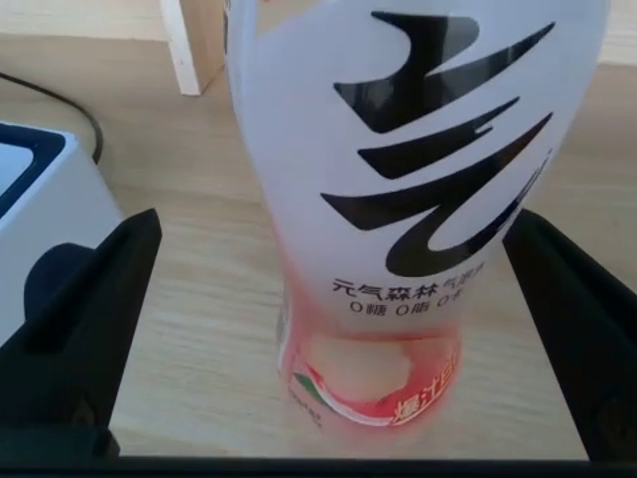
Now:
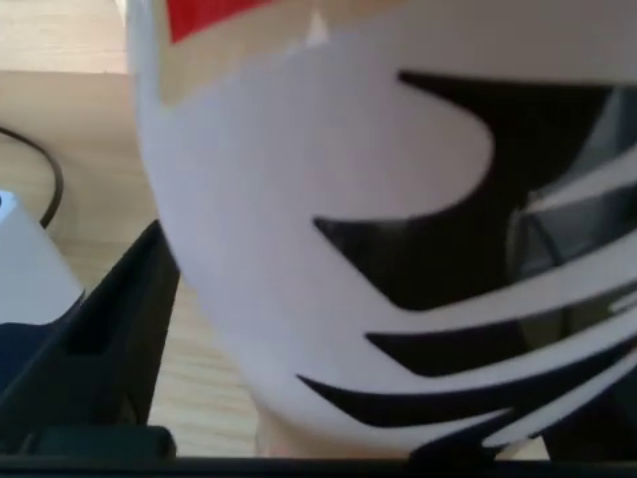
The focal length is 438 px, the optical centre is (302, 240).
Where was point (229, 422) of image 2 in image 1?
[249, 323]
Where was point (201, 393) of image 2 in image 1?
[226, 302]
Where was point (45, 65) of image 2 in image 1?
[77, 31]
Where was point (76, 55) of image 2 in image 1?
[106, 21]
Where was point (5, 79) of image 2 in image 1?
[41, 43]
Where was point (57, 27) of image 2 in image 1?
out of view
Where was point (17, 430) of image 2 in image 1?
on the gripper
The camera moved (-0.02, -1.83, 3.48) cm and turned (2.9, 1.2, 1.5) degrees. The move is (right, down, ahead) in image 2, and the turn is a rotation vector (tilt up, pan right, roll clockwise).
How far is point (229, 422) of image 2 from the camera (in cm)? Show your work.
In image 1: (249, 323)
Lens distortion: small
With the camera's turn undone = (249, 323) rotated by (-2.9, -1.2, -1.5) degrees = (242, 348)
Parallax in y = 348 − 422 = -74 px
Pixels from centre = 348 − 240 = 108 px
Depth = (focal length × move down − pixels from centre × move ahead) ÷ parallax = (438 × (-1.83) − 108 × 3.48) ÷ (-74) = (-801.54 − 375.84) ÷ (-74) = -1177.38 ÷ (-74) = 15.9 cm
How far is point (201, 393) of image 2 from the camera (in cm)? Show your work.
In image 1: (226, 302)
Lens distortion: small
With the camera's turn undone = (226, 302) rotated by (-2.9, -1.2, -1.5) degrees = (218, 327)
Parallax in y = 327 − 393 = -66 px
Pixels from centre = 327 − 240 = 87 px
Depth = (focal length × move down − pixels from centre × move ahead) ÷ parallax = (438 × (-1.83) − 87 × 3.48) ÷ (-66) = (-801.54 − 302.76) ÷ (-66) = -1104.3 ÷ (-66) = 16.7 cm
